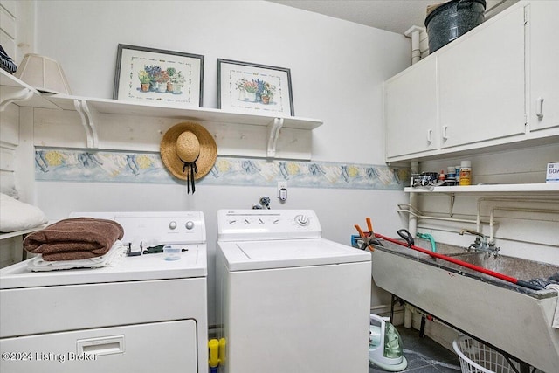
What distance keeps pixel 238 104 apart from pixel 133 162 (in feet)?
2.76

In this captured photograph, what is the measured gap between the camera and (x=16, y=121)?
167 centimetres

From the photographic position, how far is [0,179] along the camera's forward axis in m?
1.52

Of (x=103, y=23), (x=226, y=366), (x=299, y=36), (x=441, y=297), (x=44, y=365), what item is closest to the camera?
(x=44, y=365)

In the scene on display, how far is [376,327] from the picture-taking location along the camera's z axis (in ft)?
6.35

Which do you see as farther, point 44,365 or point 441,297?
point 441,297

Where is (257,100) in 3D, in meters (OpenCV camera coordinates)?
(-0.17, -0.65, 2.08)

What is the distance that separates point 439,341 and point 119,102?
2.89 m

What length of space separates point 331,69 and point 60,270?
7.41 ft

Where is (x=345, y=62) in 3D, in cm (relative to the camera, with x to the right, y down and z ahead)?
(58, -108, 239)

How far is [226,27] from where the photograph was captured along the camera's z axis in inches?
82.3

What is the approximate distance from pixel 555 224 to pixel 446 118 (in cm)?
86

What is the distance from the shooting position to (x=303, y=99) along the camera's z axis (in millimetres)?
2264

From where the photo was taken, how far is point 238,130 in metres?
2.08

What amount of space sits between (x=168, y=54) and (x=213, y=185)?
98 cm

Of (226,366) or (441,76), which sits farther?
(441,76)

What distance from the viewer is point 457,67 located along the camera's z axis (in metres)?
1.78

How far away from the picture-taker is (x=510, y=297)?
1163 millimetres

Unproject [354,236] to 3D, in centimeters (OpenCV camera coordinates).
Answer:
(62, 41, 226)

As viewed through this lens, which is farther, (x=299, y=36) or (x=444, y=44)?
(x=299, y=36)

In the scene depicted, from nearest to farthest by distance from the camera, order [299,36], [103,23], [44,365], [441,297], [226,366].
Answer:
[44,365] → [226,366] → [441,297] → [103,23] → [299,36]

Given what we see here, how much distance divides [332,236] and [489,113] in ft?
4.45

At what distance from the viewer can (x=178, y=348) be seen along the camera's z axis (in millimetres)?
1073
